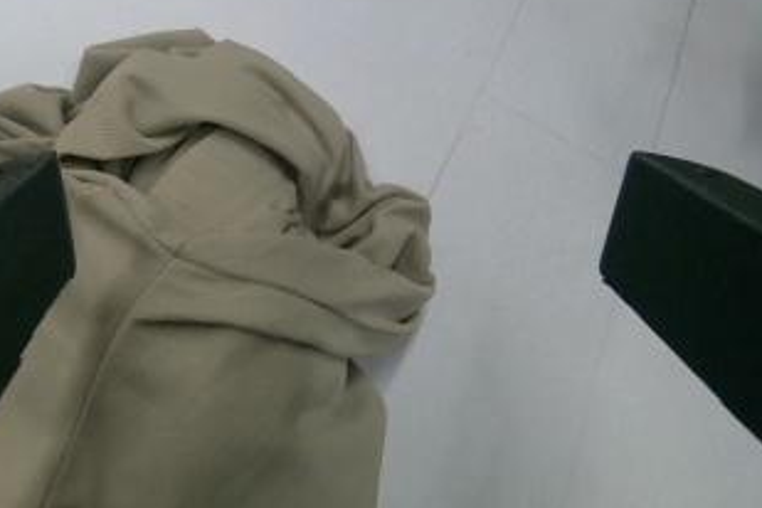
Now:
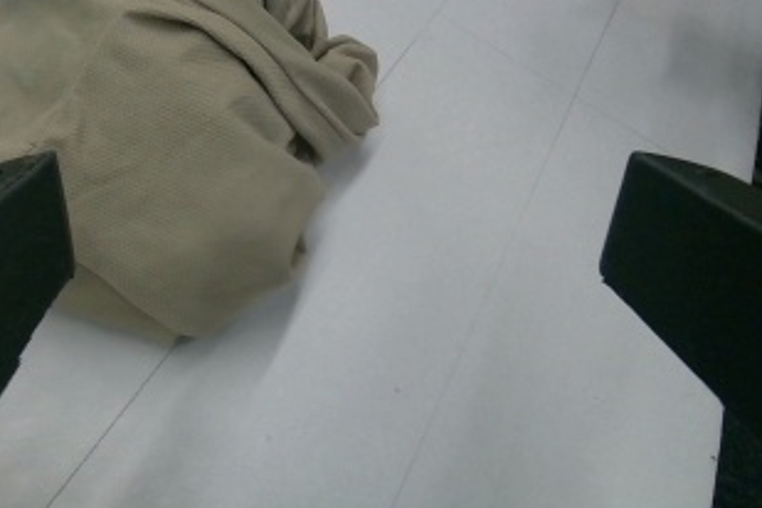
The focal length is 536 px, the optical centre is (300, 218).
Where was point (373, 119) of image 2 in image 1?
[432, 293]
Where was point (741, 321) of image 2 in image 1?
on the gripper
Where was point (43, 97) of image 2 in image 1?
[41, 414]
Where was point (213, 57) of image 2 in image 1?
[254, 353]
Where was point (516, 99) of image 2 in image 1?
[580, 200]
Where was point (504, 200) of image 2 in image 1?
[578, 345]
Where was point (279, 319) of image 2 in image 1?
out of view
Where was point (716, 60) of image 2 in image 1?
out of view
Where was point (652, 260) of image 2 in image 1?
on the gripper
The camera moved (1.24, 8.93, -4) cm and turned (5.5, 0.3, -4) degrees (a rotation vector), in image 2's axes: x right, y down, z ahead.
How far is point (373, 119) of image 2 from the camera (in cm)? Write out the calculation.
Same point in image 1: (432, 293)
Lens distortion: small
With the camera's turn undone = (432, 293) rotated by (-5.5, -0.3, 4) degrees = (424, 355)
Shift in y = 355 − 119 = 236 px
Pixels from centre = 355 − 218 = 137 px
Depth = (focal length × move down − pixels from centre × move ahead) ÷ shift = (536 × 8.93 − 137 × (-4)) ÷ 236 = (4786.48 − (-548)) ÷ 236 = 5334.48 ÷ 236 = 22.6 cm
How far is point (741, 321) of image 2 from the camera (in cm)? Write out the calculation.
Same point in image 1: it moves with the camera, so can't triangulate
Depth by eye ≈ 6.8 cm
